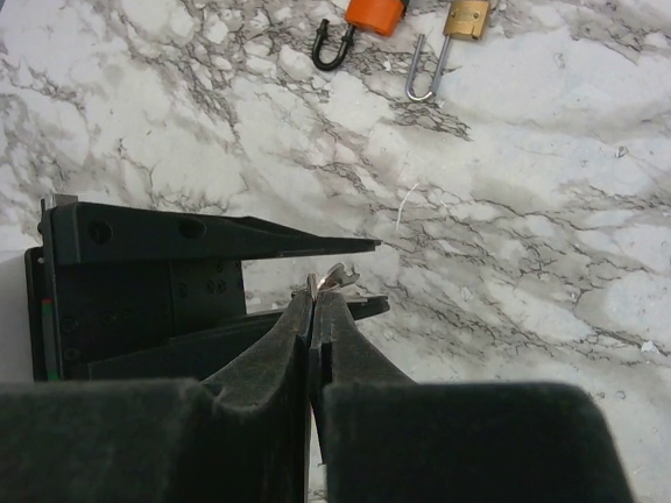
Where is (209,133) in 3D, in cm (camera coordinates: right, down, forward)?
(-11.7, -11.0, 42.4)

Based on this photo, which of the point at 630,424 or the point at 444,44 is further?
the point at 444,44

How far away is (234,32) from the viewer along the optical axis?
1.373 ft

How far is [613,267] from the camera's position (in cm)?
31.2

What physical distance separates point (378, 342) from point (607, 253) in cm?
17.8

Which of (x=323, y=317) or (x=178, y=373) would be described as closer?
(x=323, y=317)

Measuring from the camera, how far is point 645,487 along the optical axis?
0.30 m

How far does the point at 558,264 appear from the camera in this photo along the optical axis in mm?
323

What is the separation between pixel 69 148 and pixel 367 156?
1.083ft

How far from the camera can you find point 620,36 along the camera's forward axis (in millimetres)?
313

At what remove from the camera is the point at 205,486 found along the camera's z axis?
33 mm

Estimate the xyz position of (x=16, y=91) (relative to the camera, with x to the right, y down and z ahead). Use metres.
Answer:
(-0.361, -0.182, 0.514)

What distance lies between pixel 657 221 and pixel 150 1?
487 millimetres

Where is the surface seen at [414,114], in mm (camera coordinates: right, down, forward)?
(62, -109, 361)

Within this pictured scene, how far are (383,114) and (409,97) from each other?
0.02 metres

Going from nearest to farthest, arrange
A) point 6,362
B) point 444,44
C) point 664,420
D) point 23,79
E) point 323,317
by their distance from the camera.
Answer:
point 323,317 < point 6,362 < point 664,420 < point 444,44 < point 23,79

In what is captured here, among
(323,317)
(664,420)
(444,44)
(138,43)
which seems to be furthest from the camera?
(138,43)

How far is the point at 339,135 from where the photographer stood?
0.38 meters

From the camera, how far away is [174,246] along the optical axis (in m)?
0.17

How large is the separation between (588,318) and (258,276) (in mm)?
260

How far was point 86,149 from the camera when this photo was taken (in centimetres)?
47.5

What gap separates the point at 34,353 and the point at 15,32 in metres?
0.53

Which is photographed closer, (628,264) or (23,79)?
(628,264)
